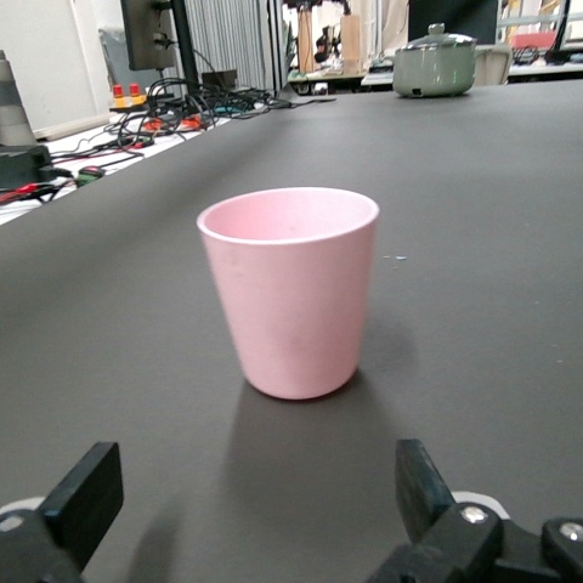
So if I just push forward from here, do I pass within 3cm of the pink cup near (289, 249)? no
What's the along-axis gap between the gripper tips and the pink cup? 1.1cm
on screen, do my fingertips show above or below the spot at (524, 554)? above
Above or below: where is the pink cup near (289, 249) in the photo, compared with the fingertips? above
